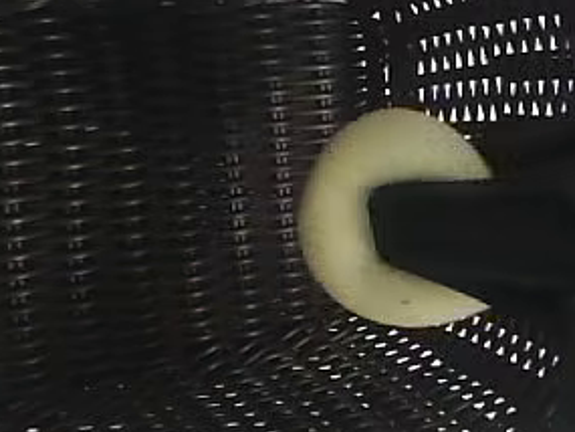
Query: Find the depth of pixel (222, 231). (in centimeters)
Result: That's 33.9 centimeters.
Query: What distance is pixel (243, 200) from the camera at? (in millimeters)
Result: It's 343 millimeters away.
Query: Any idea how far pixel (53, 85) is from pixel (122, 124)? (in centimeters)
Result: roughly 2.5 centimeters
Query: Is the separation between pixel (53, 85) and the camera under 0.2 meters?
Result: No
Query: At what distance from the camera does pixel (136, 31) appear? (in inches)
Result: Roughly 12.3 inches.
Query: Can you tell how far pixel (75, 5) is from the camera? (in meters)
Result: Close to 0.297 meters.
